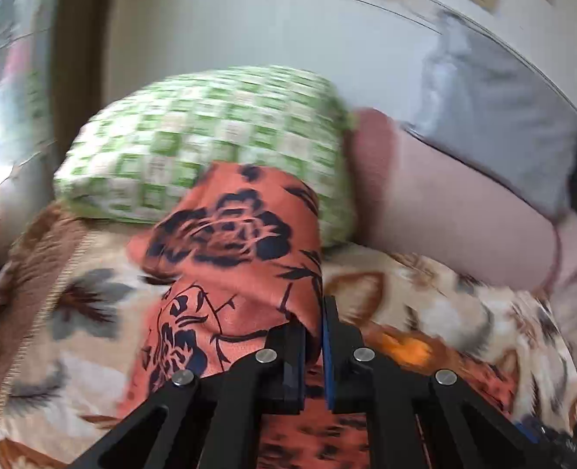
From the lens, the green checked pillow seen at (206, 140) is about 33.2cm away.
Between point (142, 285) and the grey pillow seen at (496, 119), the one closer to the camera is point (142, 285).
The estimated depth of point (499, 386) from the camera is 29.4cm.
